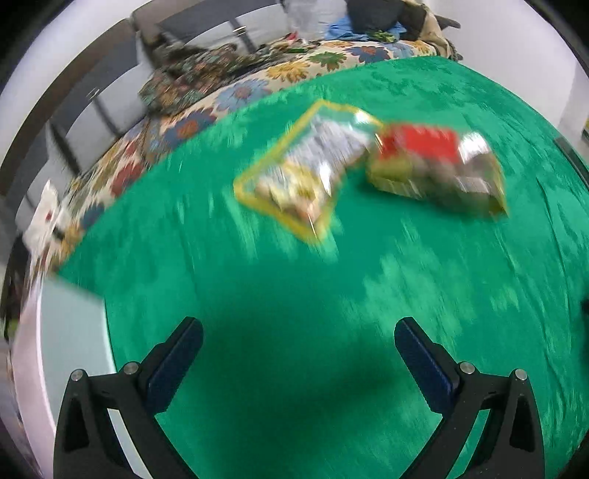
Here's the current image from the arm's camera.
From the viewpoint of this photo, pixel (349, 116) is 204 mm away.
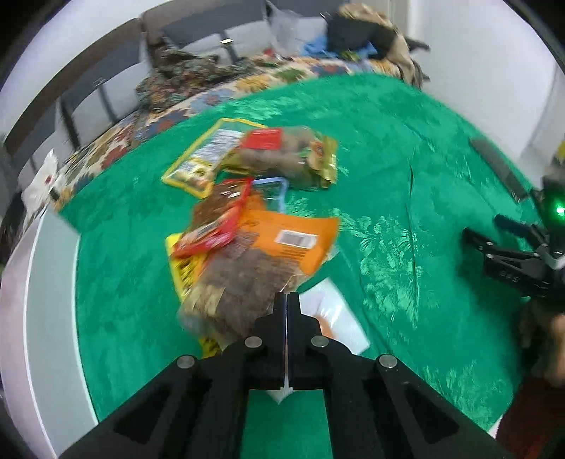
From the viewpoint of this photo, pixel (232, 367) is 63 mm away.
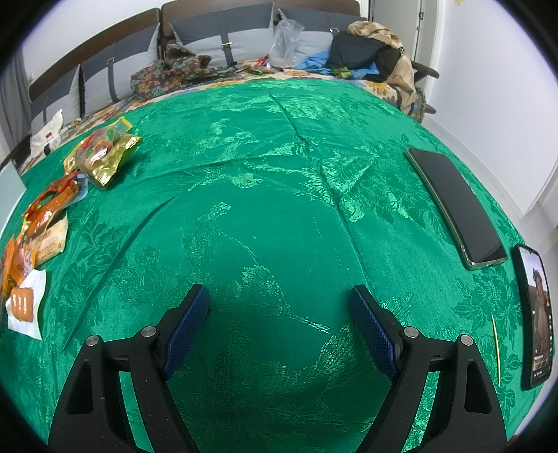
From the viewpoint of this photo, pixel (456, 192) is 165 mm away.
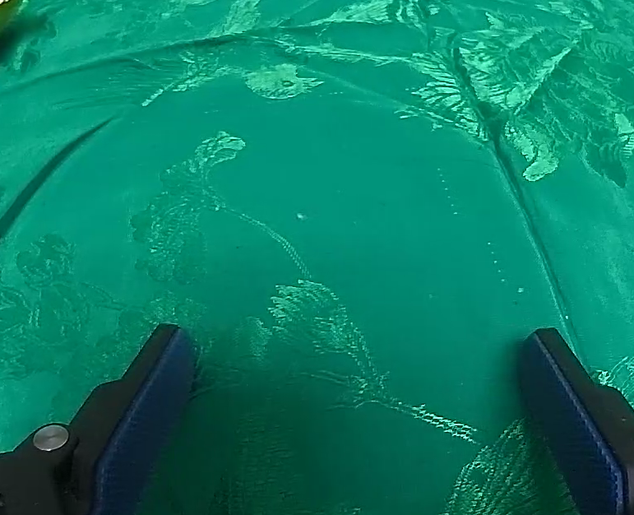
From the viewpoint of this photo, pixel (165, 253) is 141 mm away.
